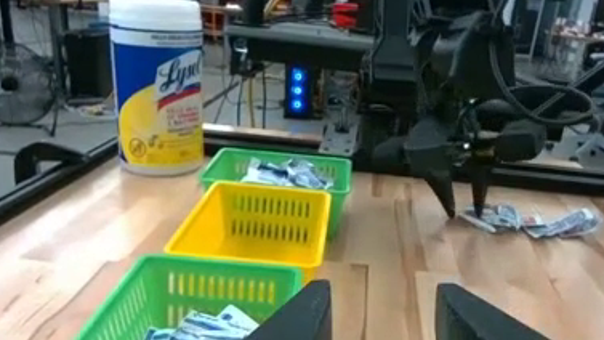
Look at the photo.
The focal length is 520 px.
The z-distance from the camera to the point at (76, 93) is 3527 mm.
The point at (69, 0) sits 3355 mm from the camera.
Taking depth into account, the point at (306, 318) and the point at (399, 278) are 402 mm apart.
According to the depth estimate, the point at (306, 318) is 83 mm from the camera.
